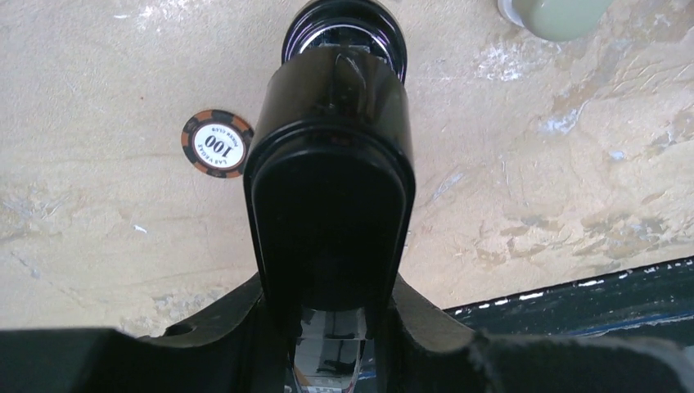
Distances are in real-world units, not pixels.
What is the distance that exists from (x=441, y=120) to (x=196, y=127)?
0.427 feet

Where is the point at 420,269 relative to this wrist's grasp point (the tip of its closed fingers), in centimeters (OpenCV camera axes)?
(5.7, 2.6, 10.6)

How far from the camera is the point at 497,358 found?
0.033m

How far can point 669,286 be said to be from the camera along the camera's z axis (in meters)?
0.273

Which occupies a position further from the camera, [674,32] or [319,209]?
[674,32]

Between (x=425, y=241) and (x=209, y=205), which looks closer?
(x=209, y=205)

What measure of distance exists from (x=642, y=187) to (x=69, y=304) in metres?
0.406

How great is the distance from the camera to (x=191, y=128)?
0.183 m

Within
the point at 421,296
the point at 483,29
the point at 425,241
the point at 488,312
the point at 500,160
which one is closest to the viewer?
the point at 421,296

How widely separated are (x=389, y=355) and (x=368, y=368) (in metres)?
0.260

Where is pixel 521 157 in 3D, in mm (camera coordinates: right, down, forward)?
(99, -25, 206)

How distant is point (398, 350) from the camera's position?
7.2cm

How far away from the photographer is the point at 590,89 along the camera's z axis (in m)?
0.184

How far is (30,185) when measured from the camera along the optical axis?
0.656 feet

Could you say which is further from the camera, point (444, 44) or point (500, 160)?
point (500, 160)

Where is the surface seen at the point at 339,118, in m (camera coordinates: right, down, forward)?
(-0.002, -0.014, 0.062)

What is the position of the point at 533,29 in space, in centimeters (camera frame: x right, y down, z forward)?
(7.0, -6.6, 13.5)

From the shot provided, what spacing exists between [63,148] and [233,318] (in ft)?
0.587

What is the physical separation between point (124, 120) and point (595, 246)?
310mm

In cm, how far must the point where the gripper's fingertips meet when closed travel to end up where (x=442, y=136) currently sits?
9.6

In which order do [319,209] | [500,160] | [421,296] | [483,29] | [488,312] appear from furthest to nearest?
[488,312] → [500,160] → [483,29] → [421,296] → [319,209]

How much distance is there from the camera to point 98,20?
0.155 meters

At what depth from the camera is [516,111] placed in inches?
7.46

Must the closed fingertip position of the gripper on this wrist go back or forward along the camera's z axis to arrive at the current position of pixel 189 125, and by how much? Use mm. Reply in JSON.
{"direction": "forward", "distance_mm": 34}

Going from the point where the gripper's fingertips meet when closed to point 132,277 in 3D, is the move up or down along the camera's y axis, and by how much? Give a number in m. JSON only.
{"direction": "down", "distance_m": 0.031}

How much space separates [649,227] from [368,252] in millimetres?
262

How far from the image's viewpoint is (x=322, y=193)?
0.216 feet
